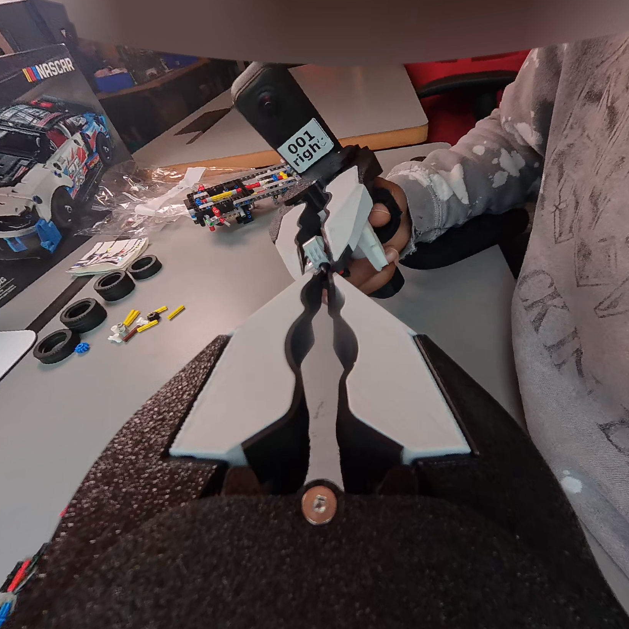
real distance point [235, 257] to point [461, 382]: 16 inches
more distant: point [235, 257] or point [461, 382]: point [235, 257]
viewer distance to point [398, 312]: 12 inches
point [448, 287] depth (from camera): 13 inches
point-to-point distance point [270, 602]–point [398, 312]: 11 inches
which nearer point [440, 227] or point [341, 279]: point [341, 279]
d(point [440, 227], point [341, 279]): 10 inches
